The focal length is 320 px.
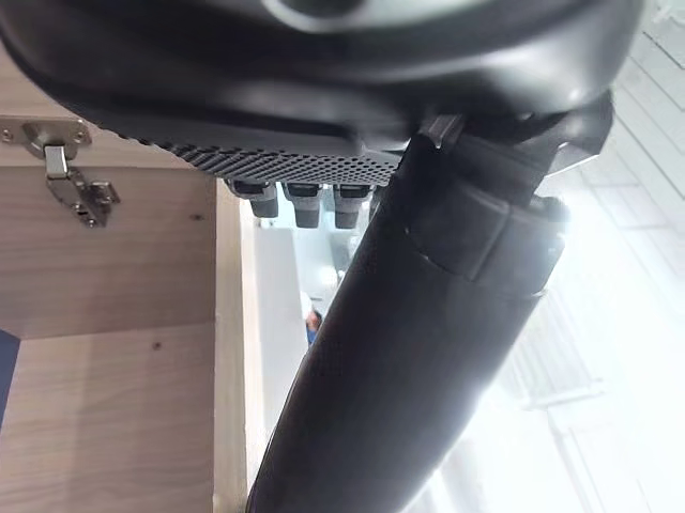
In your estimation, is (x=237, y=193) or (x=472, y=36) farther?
(x=237, y=193)

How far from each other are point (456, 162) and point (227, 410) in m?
0.174

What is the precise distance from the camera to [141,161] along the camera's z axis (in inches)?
9.99

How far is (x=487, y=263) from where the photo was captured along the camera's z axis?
0.049 m

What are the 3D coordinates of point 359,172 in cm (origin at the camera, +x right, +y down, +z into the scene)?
(0.1, -3.0, 9.5)

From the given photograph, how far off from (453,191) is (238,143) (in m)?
0.038

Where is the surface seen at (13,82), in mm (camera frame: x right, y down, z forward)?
(-216, -120, 197)

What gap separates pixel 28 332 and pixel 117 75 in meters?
0.595

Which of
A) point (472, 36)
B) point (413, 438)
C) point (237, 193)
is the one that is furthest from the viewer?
point (237, 193)

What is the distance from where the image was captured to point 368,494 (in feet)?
0.217

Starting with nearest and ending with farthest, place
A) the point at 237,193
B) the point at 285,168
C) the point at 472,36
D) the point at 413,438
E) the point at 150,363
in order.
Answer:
the point at 472,36, the point at 413,438, the point at 285,168, the point at 237,193, the point at 150,363

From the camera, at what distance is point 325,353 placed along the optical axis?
0.063 m

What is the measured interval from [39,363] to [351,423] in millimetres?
603

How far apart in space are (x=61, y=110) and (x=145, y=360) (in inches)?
14.82

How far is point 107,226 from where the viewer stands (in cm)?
30.2

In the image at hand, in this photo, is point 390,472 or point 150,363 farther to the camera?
point 150,363

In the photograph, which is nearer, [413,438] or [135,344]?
[413,438]

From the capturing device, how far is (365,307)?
0.057 metres

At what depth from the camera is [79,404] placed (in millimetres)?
438

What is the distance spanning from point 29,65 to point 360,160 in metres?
0.060

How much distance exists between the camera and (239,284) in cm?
20.6

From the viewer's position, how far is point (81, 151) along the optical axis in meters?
0.236

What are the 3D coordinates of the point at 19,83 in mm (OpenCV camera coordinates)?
(-212, -120, 198)
